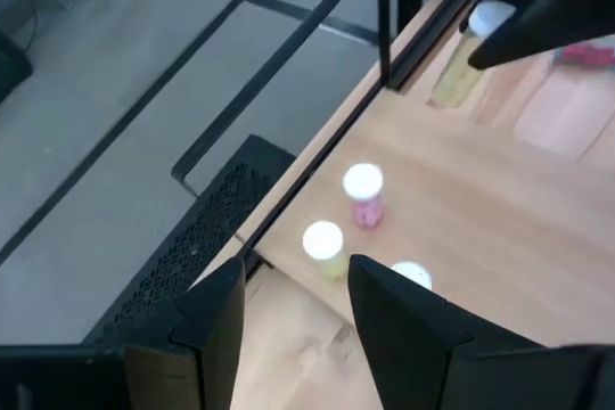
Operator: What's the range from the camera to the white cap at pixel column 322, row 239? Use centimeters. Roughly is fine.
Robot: ~24 cm
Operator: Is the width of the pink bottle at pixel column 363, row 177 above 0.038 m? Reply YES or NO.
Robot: NO
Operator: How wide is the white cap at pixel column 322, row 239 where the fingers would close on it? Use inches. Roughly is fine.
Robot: ~1 in
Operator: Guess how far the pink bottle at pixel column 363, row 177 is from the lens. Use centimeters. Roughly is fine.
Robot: ~25 cm
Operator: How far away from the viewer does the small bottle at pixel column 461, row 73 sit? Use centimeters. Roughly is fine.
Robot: ~23 cm
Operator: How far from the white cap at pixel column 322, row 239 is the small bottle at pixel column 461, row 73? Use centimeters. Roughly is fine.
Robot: ~14 cm
